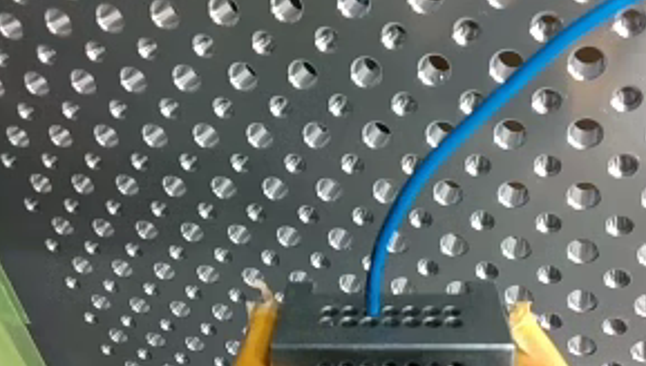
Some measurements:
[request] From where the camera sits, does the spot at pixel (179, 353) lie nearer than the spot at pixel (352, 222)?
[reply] Nope
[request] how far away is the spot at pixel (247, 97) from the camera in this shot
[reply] The depth of the spot at pixel (247, 97) is 21.5 cm.
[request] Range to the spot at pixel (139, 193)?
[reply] The z-distance from the camera to the spot at pixel (139, 193) is 25.5 cm.
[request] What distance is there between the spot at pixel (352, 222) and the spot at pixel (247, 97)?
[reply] As the crow flies, the spot at pixel (352, 222) to the spot at pixel (247, 97) is 5.3 cm.
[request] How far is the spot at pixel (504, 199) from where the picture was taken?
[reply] The spot at pixel (504, 199) sits 20.3 cm from the camera.
